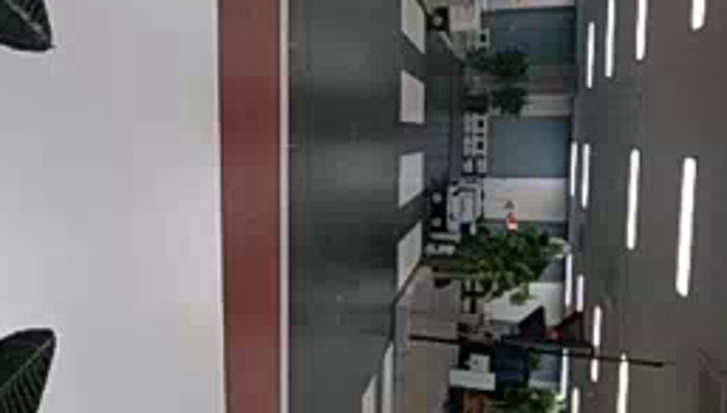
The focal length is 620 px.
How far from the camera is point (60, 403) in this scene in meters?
0.34

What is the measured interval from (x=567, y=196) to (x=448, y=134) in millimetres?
2995

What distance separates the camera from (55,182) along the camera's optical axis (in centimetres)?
32.7

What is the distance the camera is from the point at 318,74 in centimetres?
366.5

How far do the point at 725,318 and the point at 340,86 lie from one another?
3.49 metres

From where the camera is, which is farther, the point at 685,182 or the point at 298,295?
the point at 685,182

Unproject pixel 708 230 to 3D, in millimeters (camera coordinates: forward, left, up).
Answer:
(5524, -2867, -196)

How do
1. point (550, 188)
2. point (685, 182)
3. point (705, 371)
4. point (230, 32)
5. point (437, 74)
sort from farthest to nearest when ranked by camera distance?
1. point (550, 188)
2. point (437, 74)
3. point (685, 182)
4. point (705, 371)
5. point (230, 32)

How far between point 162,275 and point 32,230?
0.14 m

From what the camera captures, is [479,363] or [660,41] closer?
[660,41]

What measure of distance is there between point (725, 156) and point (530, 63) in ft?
23.04

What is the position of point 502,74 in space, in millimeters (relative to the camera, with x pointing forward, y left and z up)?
(12014, -2589, 2514)

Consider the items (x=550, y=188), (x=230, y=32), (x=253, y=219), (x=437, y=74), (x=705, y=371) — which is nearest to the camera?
(x=230, y=32)

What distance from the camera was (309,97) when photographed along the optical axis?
3.51 meters

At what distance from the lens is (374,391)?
5.56 m

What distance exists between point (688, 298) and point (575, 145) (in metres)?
6.29

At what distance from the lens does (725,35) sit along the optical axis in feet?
17.15

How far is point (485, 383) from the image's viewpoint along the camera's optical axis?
12.36 m

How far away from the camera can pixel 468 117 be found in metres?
12.47

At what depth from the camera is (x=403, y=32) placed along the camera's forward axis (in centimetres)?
655.0

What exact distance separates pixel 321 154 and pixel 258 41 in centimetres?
112.6

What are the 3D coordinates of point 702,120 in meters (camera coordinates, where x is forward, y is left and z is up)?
(5.703, -2.932, 0.760)
